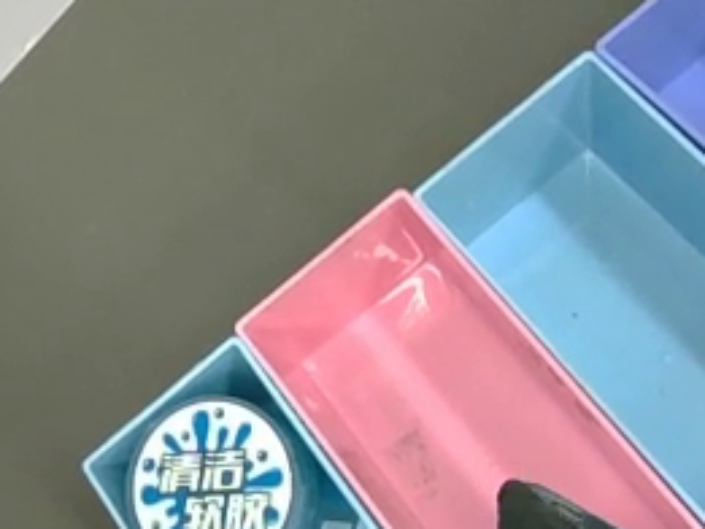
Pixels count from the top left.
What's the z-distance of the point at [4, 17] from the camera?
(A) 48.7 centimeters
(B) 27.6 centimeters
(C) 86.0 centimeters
(A) 48.7 centimeters
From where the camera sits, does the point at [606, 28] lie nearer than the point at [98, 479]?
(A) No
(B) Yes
(A) No
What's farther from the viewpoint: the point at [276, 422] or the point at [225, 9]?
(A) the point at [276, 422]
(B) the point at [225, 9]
(B) the point at [225, 9]
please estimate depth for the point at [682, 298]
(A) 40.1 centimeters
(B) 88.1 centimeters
(A) 40.1 centimeters
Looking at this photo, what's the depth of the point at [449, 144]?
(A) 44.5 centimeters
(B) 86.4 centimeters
(A) 44.5 centimeters
